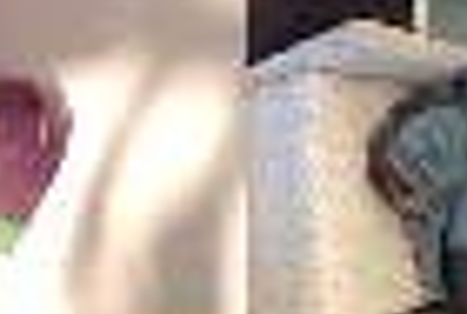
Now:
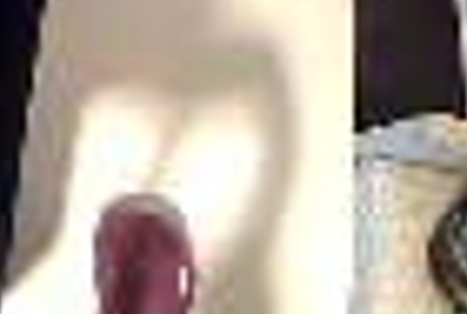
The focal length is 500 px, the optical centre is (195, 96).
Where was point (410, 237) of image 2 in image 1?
[348, 147]
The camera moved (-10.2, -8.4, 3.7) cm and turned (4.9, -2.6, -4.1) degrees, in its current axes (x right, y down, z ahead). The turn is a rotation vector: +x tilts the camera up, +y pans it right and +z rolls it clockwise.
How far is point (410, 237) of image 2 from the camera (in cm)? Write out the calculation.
Match in image 1: (348, 147)
Lens distortion: too large to triangulate
Depth by eye: about 110.7 cm
